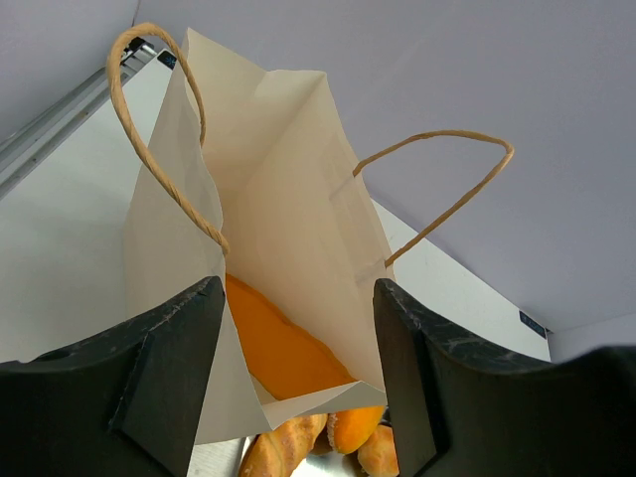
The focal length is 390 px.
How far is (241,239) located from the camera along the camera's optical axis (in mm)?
467

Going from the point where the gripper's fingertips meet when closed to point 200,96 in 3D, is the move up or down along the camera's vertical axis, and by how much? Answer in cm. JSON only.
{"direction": "up", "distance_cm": 11.6}

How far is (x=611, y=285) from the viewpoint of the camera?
2.811 feet

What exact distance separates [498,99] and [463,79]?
6.6 cm

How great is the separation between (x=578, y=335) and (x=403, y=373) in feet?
3.665

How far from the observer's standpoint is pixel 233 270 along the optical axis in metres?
0.486

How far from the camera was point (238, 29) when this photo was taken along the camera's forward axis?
614 millimetres

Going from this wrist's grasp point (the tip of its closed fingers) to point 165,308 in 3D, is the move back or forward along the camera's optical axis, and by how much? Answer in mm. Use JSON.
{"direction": "back", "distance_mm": 40}

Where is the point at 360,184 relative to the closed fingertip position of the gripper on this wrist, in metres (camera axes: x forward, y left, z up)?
(0.142, -0.042, 0.060)

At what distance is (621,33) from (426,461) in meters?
0.654

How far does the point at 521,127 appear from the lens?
633mm

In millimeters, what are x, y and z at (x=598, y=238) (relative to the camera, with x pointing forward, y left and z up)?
(768, -574, 7)

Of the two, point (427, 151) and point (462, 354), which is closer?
point (462, 354)

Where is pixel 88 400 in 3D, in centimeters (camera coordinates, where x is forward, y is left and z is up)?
(6.3, 3.6, -2.6)

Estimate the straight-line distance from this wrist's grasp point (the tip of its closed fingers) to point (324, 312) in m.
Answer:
0.191

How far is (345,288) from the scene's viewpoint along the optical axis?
0.306 metres

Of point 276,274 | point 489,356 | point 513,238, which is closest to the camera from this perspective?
point 489,356

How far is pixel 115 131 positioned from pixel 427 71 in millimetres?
471

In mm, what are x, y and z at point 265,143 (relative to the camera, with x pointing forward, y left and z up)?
(377, 43, 95)

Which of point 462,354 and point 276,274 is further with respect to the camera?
point 276,274

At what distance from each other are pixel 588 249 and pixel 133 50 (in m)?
0.943

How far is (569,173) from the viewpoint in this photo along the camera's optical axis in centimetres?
67.4

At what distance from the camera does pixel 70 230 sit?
450mm

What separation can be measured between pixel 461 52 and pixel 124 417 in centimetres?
63.8

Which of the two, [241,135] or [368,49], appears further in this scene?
[368,49]

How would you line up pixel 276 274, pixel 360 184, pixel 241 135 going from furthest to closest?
pixel 276 274, pixel 241 135, pixel 360 184

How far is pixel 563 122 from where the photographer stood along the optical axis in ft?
1.999
